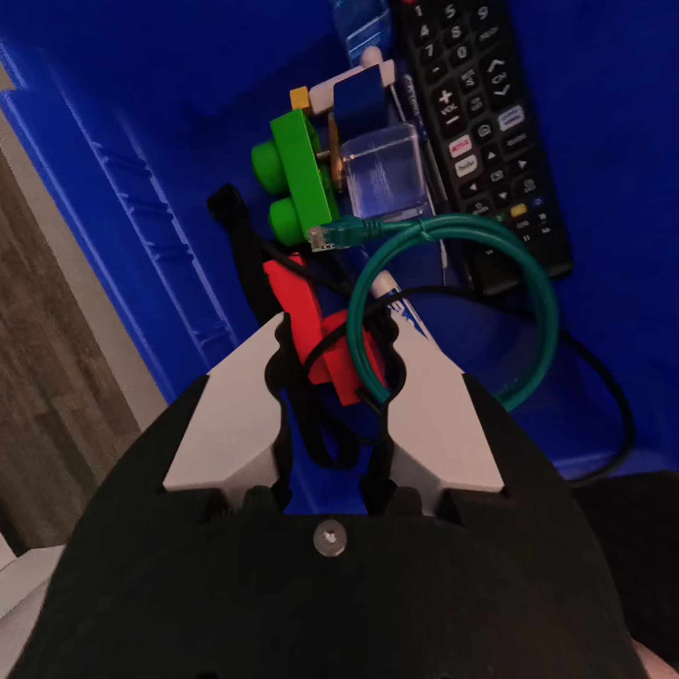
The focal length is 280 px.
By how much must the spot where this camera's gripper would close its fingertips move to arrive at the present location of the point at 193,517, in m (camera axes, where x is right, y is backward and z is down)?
(-0.029, 0.096, 0.050)

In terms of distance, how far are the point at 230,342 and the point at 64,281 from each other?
4.789 feet

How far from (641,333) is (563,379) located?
2.51 inches

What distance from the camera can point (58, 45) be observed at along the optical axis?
11.9 cm

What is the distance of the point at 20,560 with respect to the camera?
160.1 cm

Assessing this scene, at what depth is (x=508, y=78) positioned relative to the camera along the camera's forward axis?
0.134 m

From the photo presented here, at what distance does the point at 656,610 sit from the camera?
0.196 metres

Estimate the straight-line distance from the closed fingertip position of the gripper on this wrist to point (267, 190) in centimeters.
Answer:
8.9

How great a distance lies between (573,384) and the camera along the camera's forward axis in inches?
7.18

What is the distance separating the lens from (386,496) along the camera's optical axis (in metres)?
0.175

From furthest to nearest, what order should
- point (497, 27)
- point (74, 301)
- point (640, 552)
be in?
point (74, 301) → point (640, 552) → point (497, 27)

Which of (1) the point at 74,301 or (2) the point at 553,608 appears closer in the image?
(2) the point at 553,608

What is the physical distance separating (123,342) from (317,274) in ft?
0.625

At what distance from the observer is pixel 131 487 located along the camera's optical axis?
6.2 cm

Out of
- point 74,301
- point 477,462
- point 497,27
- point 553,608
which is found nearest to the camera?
point 553,608

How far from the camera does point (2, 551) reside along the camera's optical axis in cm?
160.1

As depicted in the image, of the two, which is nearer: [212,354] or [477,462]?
[477,462]

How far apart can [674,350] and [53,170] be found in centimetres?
25.4

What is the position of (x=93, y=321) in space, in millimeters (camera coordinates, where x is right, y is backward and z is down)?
(-217, -251, -16)

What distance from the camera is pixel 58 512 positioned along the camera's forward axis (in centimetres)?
155.6

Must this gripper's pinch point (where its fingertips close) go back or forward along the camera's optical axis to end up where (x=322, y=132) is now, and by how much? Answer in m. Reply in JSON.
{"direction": "forward", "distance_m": 0.024}

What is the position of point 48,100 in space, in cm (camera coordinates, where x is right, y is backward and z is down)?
(-11.9, -11.7, -9.8)

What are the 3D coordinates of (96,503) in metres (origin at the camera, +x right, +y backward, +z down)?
(-0.051, -0.059, 0.034)

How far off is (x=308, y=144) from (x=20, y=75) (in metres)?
0.115

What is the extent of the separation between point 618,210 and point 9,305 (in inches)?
75.97

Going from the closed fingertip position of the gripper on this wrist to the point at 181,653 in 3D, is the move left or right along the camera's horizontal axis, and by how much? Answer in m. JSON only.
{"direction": "left", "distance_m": 0.021}

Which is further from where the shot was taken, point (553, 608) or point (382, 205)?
point (382, 205)
